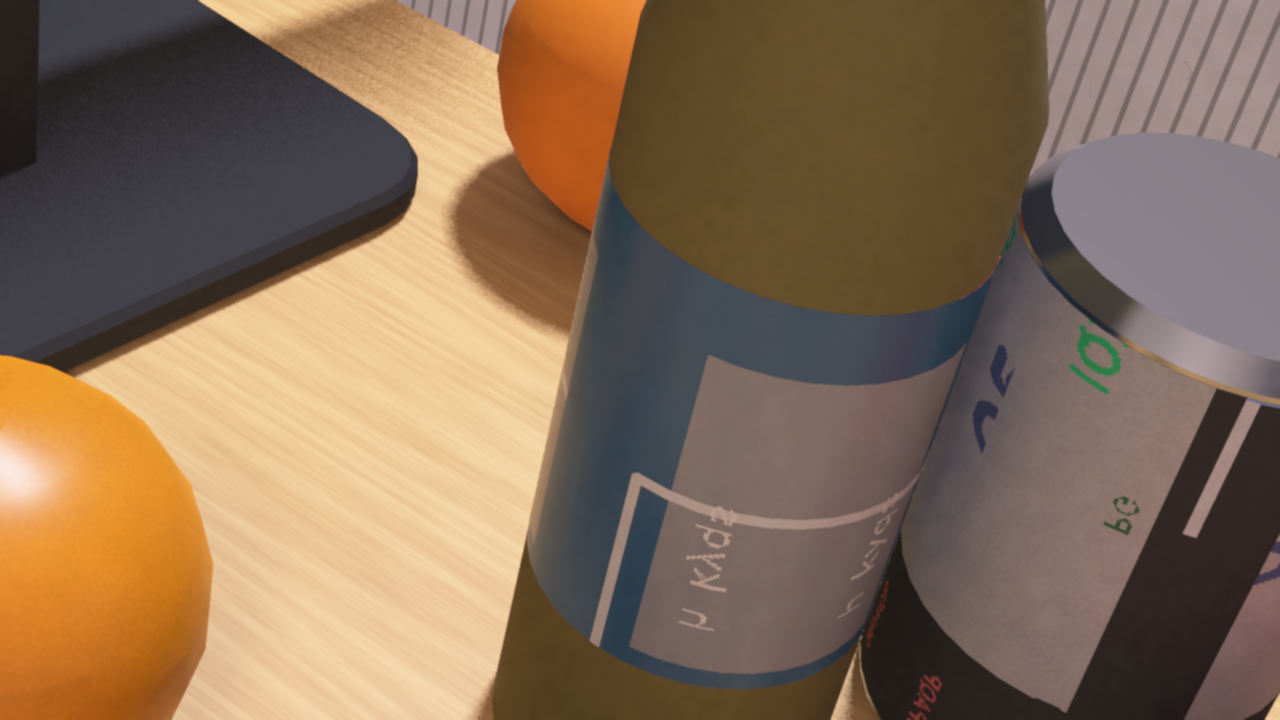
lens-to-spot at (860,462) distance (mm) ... 301
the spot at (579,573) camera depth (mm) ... 324
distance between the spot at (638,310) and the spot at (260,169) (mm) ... 201
